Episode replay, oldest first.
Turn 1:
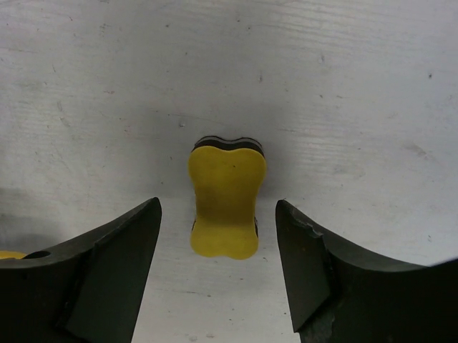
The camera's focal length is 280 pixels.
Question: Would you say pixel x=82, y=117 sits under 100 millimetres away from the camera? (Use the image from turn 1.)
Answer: No.

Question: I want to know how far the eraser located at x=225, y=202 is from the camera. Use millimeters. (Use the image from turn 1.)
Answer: 154 millimetres.

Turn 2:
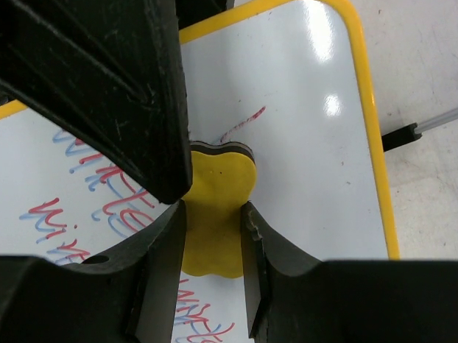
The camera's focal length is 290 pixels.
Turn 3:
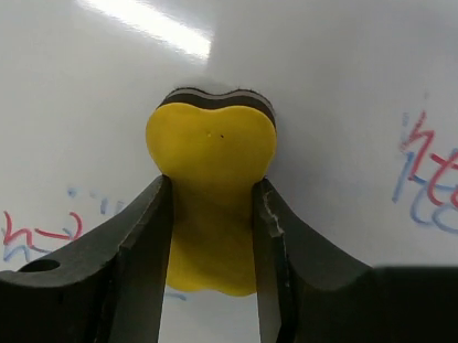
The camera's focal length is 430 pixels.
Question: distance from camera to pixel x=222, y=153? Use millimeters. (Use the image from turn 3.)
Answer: 131 millimetres.

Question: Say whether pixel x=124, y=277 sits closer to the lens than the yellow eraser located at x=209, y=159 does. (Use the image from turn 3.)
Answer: Yes.

